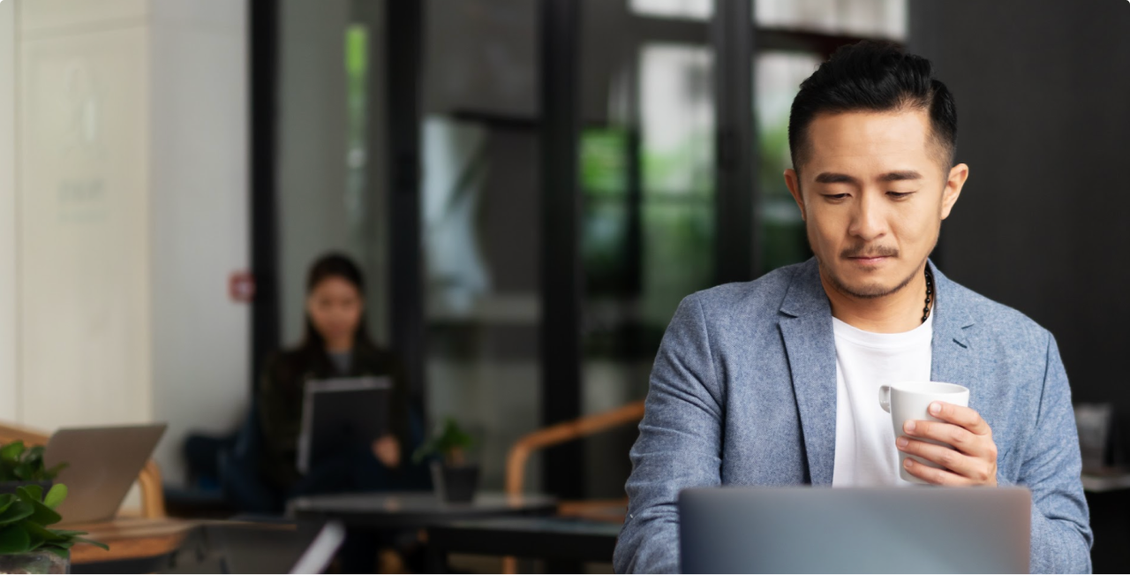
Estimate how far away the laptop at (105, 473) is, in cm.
222.9
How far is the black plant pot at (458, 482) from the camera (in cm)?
395.1
